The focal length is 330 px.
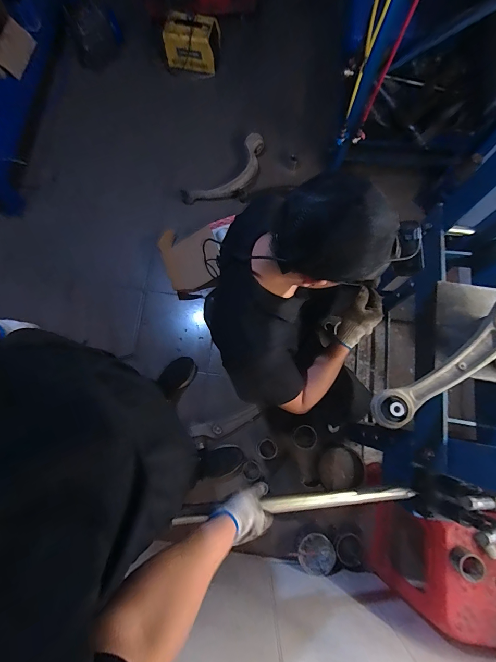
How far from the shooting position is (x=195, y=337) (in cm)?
135.7

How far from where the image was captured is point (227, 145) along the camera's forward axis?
144.3 cm

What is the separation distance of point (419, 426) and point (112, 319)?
120.7cm

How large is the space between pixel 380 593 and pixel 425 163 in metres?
1.52

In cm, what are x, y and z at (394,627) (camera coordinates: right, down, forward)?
(36.7, 74.3, 85.3)

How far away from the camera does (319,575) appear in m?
1.06

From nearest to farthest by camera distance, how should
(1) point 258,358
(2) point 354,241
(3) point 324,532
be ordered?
(2) point 354,241
(1) point 258,358
(3) point 324,532

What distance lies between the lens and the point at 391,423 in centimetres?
57.1

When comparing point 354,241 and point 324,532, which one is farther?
point 324,532

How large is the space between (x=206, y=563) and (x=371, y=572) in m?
0.87

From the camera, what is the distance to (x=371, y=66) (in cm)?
100.0

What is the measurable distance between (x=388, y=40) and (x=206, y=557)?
130.8 centimetres

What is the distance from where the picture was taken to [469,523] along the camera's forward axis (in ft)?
2.15

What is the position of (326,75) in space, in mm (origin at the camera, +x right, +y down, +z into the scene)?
(313, -1026, 1319)

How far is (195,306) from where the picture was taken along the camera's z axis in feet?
4.49

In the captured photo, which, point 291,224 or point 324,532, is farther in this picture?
point 324,532

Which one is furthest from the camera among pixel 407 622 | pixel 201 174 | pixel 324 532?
pixel 201 174

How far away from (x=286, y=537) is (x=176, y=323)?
2.869ft

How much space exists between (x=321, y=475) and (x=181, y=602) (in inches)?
34.29

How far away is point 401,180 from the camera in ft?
4.61

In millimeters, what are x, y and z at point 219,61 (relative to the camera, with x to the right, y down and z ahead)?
(-151, -1397, 1691)

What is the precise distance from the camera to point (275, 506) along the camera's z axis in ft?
2.13
